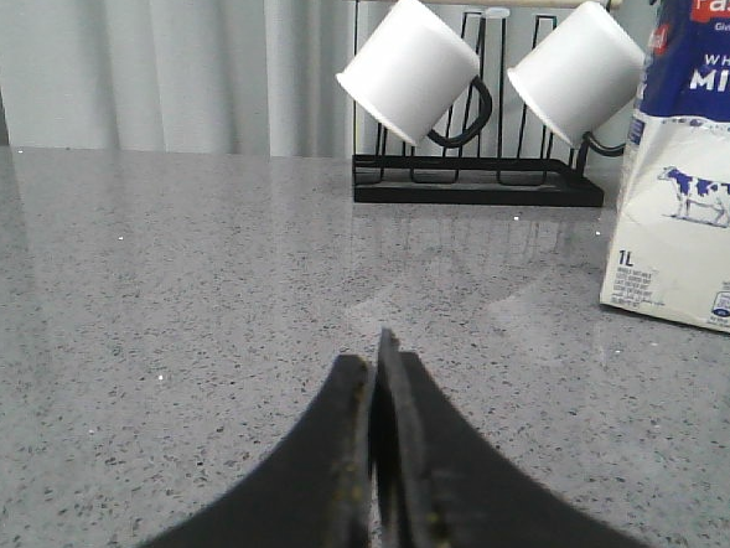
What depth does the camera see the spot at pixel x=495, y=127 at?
Around 25.7 inches.
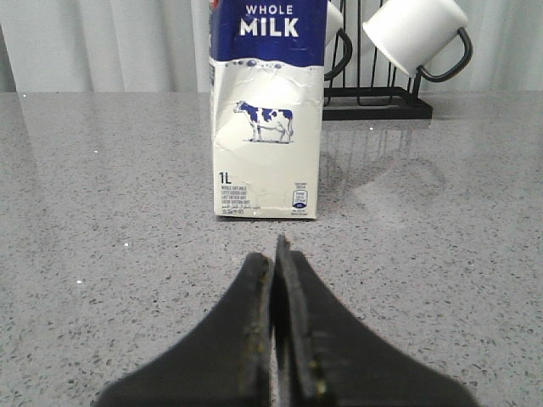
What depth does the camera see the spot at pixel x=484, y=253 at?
Around 10.4 inches.
